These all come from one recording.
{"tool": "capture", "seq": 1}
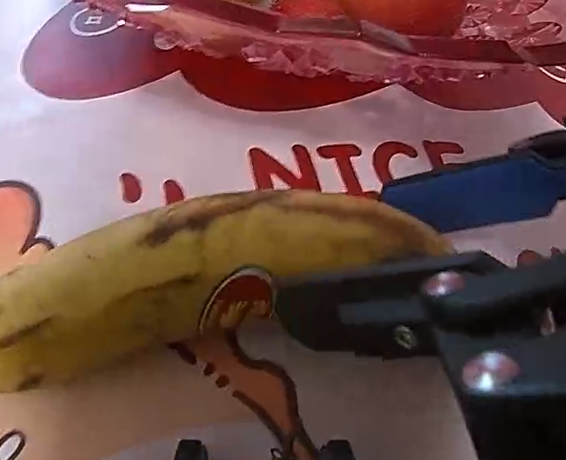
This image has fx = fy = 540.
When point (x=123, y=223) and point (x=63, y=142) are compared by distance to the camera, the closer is point (x=123, y=223).
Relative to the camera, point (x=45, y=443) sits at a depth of 11.4 centimetres.
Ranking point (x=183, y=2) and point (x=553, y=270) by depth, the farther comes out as point (x=183, y=2).
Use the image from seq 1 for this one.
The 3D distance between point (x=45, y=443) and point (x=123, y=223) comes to 5.8 centimetres.
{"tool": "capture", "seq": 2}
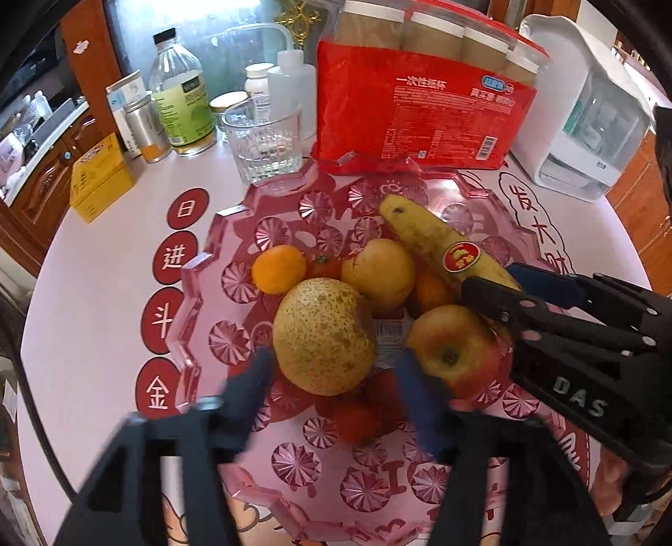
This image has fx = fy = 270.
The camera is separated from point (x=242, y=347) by 15.2 centimetres.
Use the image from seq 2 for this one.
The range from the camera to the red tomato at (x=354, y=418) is 14.7 centimetres.
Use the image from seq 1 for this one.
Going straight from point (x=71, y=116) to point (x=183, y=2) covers 9.0 centimetres.
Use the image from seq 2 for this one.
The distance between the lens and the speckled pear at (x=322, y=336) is 13.0 centimetres.
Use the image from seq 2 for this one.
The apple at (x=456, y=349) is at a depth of 13.7 centimetres.
